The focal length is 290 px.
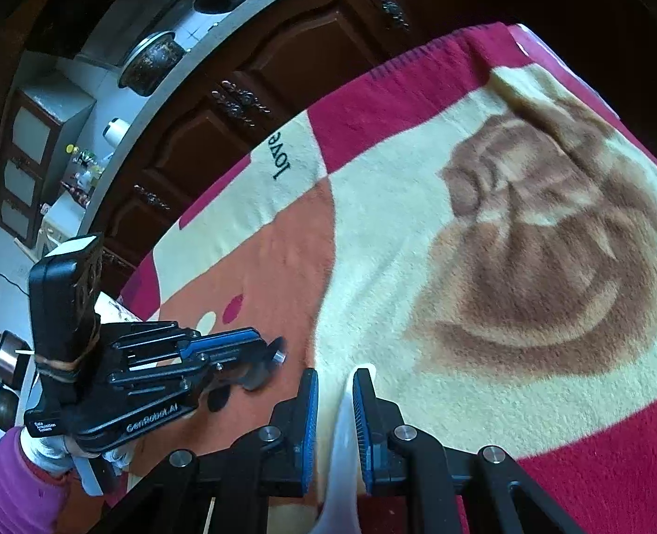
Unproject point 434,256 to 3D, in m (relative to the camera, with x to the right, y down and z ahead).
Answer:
(0.059, -0.007, 0.154)

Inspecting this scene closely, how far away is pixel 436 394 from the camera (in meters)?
0.11

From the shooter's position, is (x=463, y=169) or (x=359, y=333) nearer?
(x=359, y=333)

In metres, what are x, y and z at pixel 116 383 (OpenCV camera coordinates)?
(-0.118, 0.059, 0.117)

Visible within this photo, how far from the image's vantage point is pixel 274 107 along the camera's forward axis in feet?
2.05

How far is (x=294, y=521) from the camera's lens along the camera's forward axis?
0.350ft

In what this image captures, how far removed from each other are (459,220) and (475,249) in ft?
0.08

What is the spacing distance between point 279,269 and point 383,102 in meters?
0.19

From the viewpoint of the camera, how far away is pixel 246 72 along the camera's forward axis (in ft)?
1.79

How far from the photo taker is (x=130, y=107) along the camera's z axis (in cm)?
97.3

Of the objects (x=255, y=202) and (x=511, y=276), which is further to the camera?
(x=255, y=202)

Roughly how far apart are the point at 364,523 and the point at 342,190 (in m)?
0.24

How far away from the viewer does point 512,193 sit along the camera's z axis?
140mm

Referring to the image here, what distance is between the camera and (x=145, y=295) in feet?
1.46

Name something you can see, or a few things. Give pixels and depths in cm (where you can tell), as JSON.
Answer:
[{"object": "metal spoon", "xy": [257, 375], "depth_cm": 18.0}, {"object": "patterned blanket", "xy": [468, 417], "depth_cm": 9.7}, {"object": "white plastic spoon", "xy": [342, 483]}]

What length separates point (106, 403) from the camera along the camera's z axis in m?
0.10

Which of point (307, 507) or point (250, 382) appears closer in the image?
point (307, 507)

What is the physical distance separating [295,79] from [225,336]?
625 millimetres
